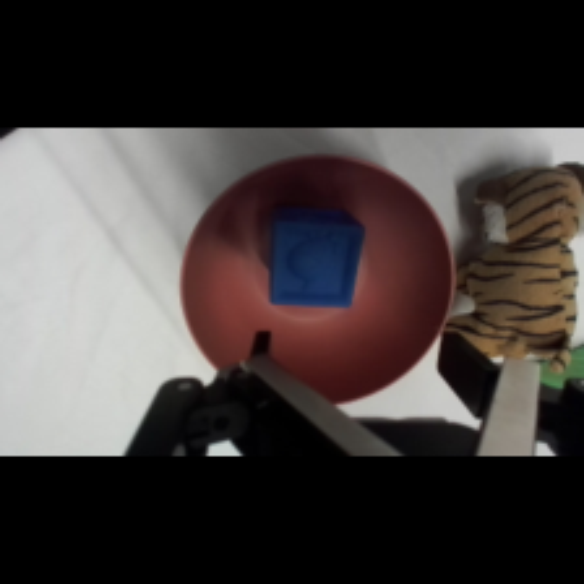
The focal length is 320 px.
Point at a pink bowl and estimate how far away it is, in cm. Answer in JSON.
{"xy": [405, 290], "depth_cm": 23.5}
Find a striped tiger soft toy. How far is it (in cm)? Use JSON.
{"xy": [522, 290], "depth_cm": 19.5}
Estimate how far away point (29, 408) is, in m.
0.306
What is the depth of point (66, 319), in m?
0.269
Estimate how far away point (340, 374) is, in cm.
25.2
